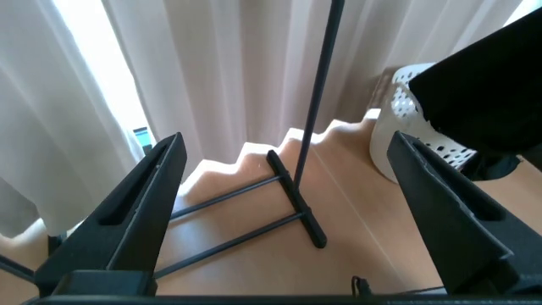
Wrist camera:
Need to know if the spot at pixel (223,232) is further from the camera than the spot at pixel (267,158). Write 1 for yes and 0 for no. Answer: 0
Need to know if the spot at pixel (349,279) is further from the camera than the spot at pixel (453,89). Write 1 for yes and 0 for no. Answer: 1
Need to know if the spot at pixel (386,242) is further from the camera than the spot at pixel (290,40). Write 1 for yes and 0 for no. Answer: 1
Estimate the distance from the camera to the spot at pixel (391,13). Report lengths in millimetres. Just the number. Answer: 825
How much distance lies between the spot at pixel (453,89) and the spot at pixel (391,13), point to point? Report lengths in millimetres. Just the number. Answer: 315
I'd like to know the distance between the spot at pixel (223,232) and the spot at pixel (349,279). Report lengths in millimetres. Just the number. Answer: 420
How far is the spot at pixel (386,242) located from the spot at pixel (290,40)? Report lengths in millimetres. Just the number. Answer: 708
